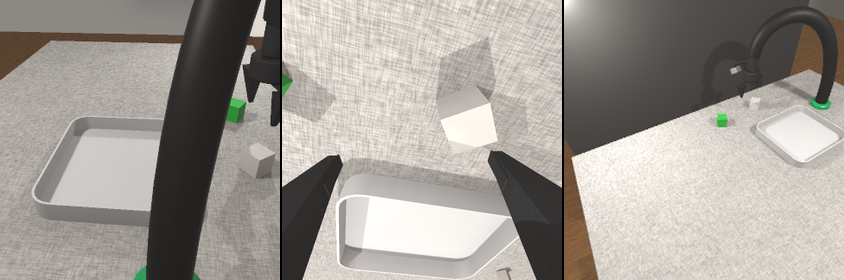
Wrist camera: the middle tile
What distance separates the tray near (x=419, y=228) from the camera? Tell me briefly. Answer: That's 0.331 m.
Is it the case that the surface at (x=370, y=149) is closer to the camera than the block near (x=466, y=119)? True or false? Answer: False
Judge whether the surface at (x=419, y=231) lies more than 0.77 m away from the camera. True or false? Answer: False
